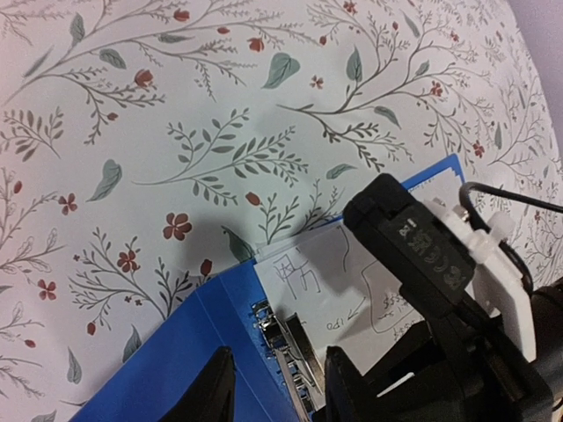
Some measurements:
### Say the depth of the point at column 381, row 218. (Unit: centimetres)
9.0 cm.

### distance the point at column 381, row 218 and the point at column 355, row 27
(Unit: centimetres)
19.2 cm.

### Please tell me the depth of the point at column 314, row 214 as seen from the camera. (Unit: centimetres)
19.1 cm.

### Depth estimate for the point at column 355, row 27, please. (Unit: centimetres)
20.8 cm.

